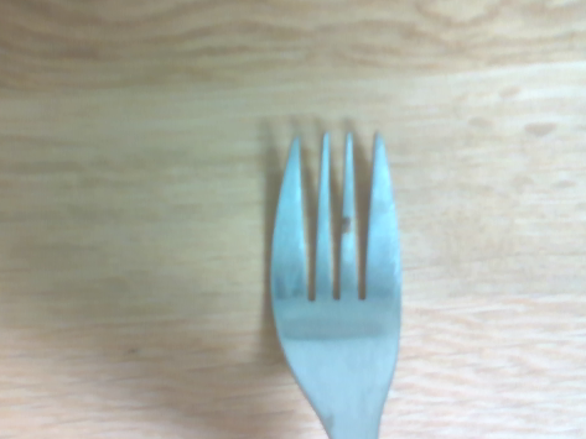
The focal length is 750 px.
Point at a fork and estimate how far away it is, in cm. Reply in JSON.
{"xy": [340, 340], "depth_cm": 15.1}
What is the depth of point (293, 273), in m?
0.16
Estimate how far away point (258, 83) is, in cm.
16.4
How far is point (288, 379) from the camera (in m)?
0.17
